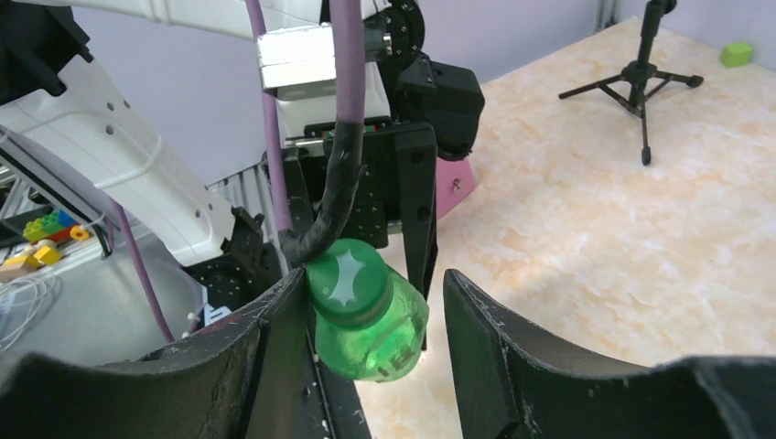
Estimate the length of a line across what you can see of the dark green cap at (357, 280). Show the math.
Real span ≈ 2.7 cm
Edge pixels: (310, 291), (387, 274)
Span in the image = √((387 − 310)² + (291 − 274)²) = 79 px
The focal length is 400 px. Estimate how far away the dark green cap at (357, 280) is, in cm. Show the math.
Depth = focal length × real span ÷ span in the image = 400 × 2.7 ÷ 79 = 13.7 cm
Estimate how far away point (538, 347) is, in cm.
7.8
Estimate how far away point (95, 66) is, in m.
0.29
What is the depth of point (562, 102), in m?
0.63
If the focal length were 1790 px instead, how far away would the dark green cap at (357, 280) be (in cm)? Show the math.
Depth = focal length × real span ÷ span in the image = 1790 × 2.7 ÷ 79 = 61.2 cm
